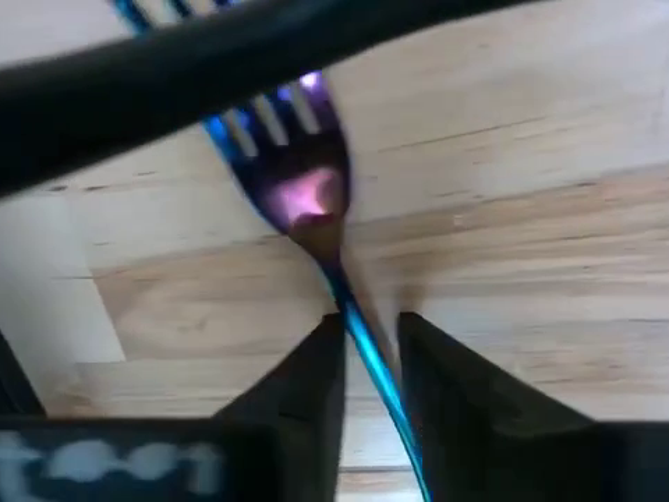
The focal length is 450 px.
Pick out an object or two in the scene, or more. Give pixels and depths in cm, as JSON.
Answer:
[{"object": "tines", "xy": [290, 133], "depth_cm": 9.8}]

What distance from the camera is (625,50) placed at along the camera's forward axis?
8.8cm

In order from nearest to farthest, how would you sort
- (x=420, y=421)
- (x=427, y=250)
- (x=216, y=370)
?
(x=420, y=421)
(x=427, y=250)
(x=216, y=370)

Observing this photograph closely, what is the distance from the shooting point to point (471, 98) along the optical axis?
9.4cm

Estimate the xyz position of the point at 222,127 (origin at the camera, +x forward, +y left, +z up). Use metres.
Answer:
(0.098, 0.024, 0.027)

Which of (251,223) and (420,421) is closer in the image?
(420,421)

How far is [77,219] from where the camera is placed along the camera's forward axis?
0.114 meters

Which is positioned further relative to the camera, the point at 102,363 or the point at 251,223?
the point at 102,363

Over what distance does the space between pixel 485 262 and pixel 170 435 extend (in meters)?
0.091

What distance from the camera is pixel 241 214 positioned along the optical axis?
110mm

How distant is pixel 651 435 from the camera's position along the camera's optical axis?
0.115 feet

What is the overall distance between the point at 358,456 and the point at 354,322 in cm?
5.7

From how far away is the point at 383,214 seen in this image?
0.107m

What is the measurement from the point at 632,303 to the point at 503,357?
34 millimetres

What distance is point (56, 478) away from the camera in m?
0.035

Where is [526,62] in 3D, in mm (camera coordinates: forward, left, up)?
(90, -38, 38)

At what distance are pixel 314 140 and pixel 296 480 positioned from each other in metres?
0.075

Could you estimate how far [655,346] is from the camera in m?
0.117
